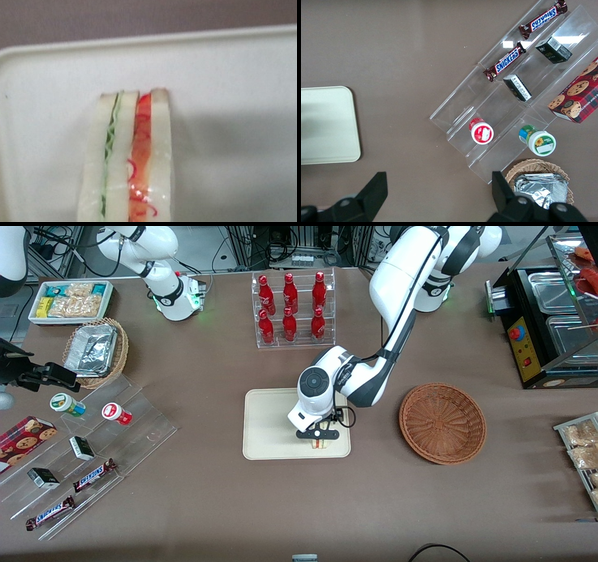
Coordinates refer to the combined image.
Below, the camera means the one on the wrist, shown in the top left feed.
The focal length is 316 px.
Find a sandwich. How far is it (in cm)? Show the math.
Location: (124, 212)
Edge pixels: (77, 208), (171, 213)
Apparent size = √((171 - 77)² + (213 - 208)²) = 94 px
Real size ≈ 4.7 cm
Distance = focal length × real size / apparent size = 316 × 4.7 / 94 = 15.8 cm
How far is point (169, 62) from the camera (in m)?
0.210
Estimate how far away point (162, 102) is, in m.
0.203
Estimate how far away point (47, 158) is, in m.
0.227
